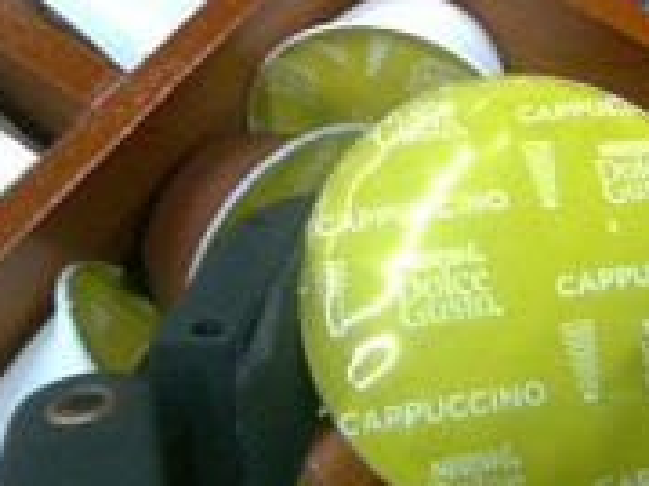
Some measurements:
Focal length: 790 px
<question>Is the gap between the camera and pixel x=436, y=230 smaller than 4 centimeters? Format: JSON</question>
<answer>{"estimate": false}</answer>
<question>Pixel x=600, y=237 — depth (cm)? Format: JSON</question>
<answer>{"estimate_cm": 8}</answer>
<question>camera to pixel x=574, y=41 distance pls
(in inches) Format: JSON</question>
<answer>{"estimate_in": 6}</answer>
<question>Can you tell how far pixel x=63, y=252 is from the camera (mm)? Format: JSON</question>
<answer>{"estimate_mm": 125}</answer>
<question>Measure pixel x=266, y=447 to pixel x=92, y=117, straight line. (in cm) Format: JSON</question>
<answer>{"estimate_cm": 7}</answer>
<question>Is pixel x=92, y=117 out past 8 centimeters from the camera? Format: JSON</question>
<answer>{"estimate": true}</answer>
